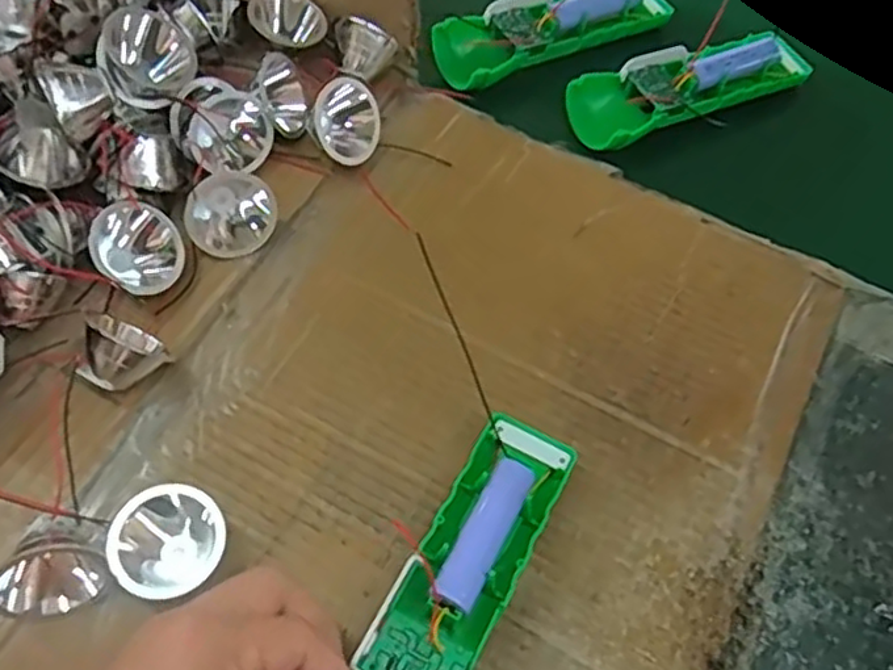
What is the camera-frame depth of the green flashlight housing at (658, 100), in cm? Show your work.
Edges: (568, 124), (793, 48)
Physical size across the line of sight ≈ 14.2 cm
Apparent size = √((793 - 568)² + (124 - 48)²) = 237 px
Focal length ≈ 800 px
Depth = focal length · physical size / apparent size = 800 · 14.2 / 237 = 47.9 cm
